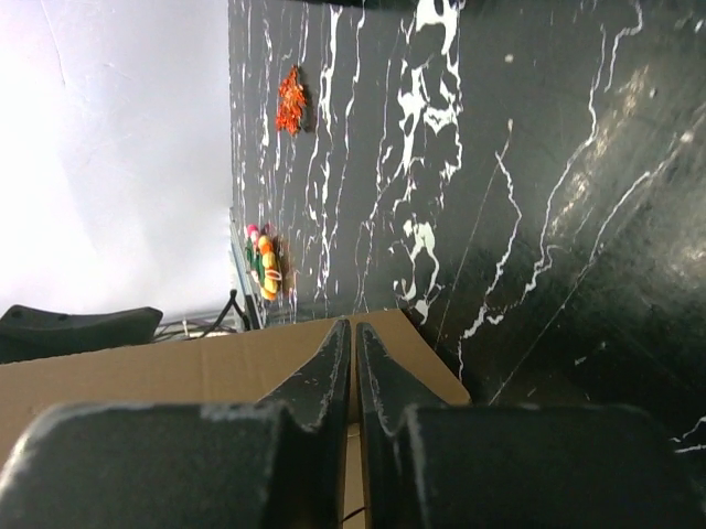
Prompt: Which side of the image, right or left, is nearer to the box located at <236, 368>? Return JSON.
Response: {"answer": "left"}

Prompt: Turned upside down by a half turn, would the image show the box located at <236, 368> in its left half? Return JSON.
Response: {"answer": "no"}

